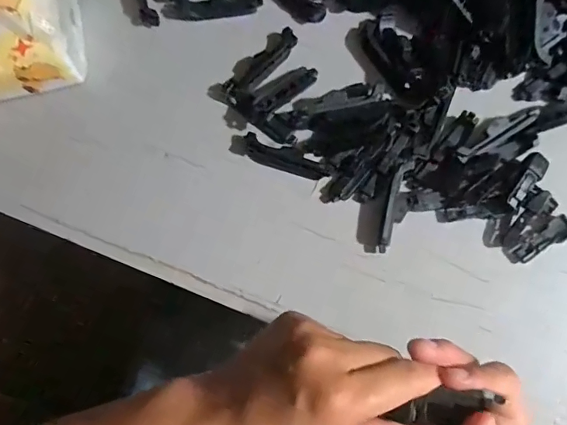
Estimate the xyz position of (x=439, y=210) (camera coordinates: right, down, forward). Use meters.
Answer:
(0.126, -0.001, 0.361)

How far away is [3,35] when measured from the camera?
0.36m

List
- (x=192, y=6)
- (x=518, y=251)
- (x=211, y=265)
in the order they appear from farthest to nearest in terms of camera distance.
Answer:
(x=211, y=265)
(x=192, y=6)
(x=518, y=251)

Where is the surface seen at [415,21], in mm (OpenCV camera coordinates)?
(112, -160, 383)

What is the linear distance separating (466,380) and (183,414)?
0.14 meters

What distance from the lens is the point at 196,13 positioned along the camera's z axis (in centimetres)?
41.1

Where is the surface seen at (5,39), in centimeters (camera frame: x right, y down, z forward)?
(-21.4, -13.3, 36.7)

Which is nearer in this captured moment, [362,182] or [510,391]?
[510,391]

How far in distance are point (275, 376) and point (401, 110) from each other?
0.24 metres

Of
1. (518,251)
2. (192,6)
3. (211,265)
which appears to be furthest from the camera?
(211,265)

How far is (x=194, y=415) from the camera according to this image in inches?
8.80

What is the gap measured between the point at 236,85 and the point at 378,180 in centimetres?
14.3

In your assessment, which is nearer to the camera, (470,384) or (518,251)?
(470,384)

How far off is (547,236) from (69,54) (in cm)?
40.8

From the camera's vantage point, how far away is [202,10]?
413 mm

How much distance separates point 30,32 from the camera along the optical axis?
14.37 inches

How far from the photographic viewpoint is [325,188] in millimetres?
373

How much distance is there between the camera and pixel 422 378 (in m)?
0.21

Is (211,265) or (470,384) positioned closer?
(470,384)

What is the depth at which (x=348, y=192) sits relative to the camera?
367mm

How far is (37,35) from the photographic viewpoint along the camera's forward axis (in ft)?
1.19

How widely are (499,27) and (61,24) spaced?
0.35 metres

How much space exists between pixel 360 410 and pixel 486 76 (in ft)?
0.97
